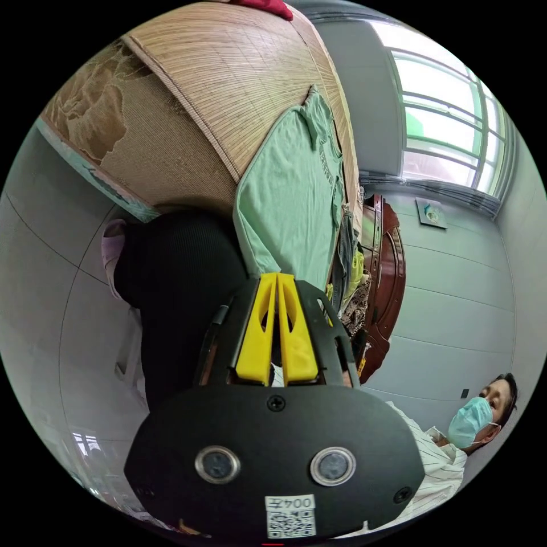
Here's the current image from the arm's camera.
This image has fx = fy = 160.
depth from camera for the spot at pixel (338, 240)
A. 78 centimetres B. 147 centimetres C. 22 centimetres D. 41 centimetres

A. 78 centimetres

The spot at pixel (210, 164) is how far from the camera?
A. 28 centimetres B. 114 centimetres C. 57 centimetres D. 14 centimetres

D. 14 centimetres

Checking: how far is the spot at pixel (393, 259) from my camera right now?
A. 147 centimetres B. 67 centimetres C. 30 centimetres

A. 147 centimetres

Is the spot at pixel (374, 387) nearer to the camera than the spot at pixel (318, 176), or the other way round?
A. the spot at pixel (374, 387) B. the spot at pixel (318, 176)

B. the spot at pixel (318, 176)

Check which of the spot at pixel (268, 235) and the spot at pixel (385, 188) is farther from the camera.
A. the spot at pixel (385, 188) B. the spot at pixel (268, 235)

A. the spot at pixel (385, 188)

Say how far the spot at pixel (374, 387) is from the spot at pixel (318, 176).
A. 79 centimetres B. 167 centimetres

B. 167 centimetres

